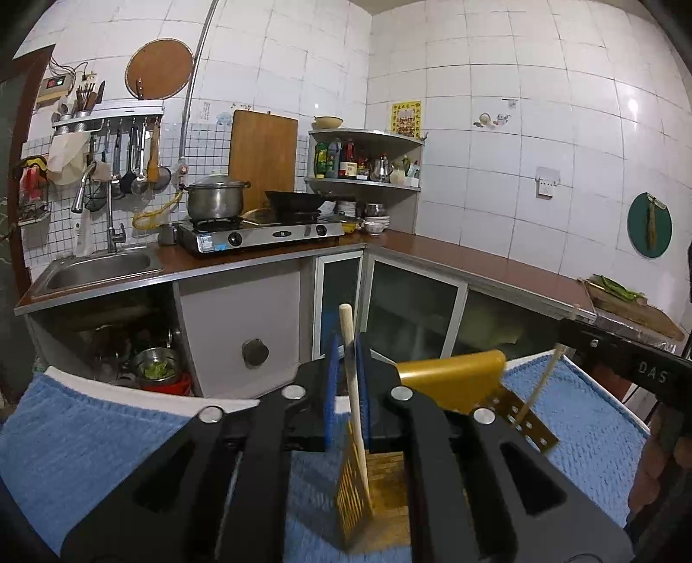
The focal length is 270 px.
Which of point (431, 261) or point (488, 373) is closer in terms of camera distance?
point (488, 373)

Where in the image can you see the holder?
(351, 493)

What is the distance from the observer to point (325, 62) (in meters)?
1.44

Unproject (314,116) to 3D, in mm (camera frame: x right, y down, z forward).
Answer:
(-209, -1057, 1545)

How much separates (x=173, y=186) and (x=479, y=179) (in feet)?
5.53

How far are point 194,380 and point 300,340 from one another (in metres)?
0.57

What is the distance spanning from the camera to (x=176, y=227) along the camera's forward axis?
1.04 metres

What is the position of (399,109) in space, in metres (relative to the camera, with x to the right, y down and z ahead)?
(0.389, -1.202, 1.641)

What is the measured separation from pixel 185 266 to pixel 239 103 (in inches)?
39.48

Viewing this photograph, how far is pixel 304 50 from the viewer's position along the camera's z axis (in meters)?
1.29

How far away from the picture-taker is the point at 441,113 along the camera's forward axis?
1439 mm

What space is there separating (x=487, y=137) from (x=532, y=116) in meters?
0.34

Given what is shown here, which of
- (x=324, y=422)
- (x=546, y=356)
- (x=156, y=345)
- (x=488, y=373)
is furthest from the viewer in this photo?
(x=156, y=345)

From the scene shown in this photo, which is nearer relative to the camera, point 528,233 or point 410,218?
point 528,233

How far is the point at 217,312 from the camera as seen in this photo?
92.0cm

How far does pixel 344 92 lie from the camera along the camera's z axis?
5.388 feet

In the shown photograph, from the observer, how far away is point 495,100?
1.17 m

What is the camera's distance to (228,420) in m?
0.07
